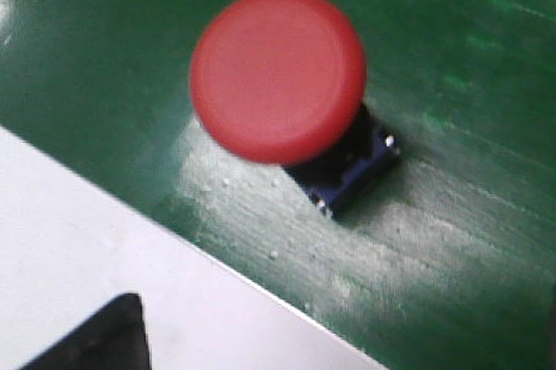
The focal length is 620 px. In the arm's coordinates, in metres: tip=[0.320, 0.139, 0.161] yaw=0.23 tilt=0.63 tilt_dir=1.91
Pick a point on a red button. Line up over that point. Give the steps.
Red button: pixel (278, 67)
Going straight down, the gripper lands at: (376, 335)
Error right in the image ≈ -0.015 m
Error up in the image ≈ 0.052 m
Image right, in the arm's axes = (cos(yaw), sin(yaw)) = (cos(0.23), sin(0.23)) = (0.974, 0.228)
Image up, in the arm's axes = (-sin(yaw), cos(yaw)) = (-0.228, 0.974)
Move = error right × image right + error up × image up = -0.015 × (0.974, 0.228) + 0.052 × (-0.228, 0.974) = (-0.026, 0.047) m
New position = tip + move = (0.320, 0.139) + (-0.026, 0.047) = (0.294, 0.186) m
Length of the move = √((-0.026)² + 0.047²) = 0.054 m
Lined up already (within 0.02 m)? 0.054 ≥ 0.02, so no
